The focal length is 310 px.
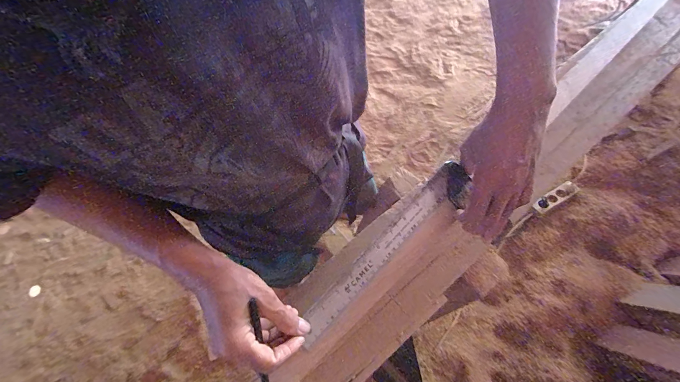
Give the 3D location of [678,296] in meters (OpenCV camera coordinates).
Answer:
(0.939, 0.291, 0.845)

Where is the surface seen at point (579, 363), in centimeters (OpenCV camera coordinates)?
(70.6, 51.1, 90.1)

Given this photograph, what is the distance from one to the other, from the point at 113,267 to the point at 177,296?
309 millimetres

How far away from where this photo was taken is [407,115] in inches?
54.03

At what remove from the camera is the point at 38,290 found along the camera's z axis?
1.21 m

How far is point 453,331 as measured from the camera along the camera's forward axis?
1.04 metres

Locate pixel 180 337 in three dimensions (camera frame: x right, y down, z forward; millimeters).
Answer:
(-590, 539, 1124)

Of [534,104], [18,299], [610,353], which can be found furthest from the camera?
[18,299]

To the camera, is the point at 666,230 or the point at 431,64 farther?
the point at 431,64

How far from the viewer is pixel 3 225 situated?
50.84 inches

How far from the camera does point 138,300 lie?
1.18 metres

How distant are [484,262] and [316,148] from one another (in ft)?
1.09

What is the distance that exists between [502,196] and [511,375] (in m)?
0.87

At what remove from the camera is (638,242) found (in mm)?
974

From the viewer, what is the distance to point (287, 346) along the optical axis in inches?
13.09

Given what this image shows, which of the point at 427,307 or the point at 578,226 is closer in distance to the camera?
the point at 427,307

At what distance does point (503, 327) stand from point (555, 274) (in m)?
0.24

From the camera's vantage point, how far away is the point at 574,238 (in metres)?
1.03

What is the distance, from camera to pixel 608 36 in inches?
19.47

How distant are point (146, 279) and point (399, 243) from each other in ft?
3.94

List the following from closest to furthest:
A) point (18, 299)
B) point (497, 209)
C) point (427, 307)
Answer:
point (497, 209) < point (427, 307) < point (18, 299)

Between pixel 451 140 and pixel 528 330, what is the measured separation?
75.9 centimetres

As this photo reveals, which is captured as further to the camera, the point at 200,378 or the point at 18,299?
the point at 18,299
